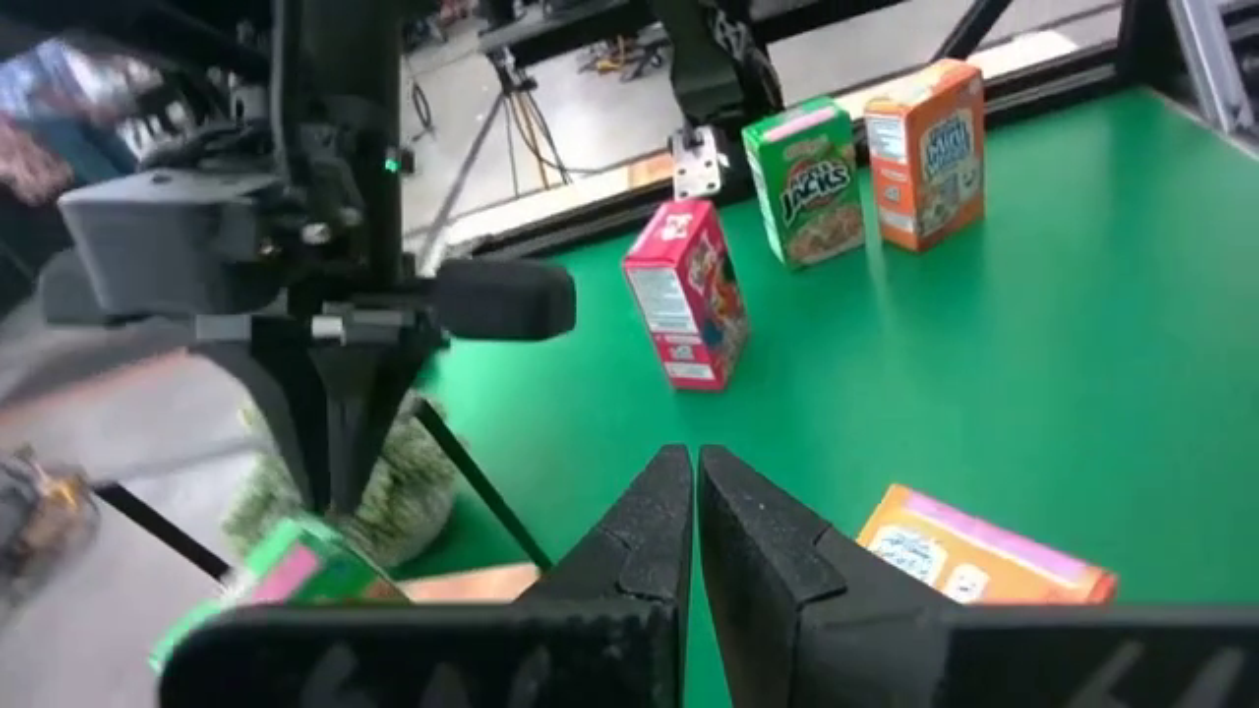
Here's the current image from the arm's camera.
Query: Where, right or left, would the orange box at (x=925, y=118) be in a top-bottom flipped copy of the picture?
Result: right
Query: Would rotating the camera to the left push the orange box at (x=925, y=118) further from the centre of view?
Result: yes
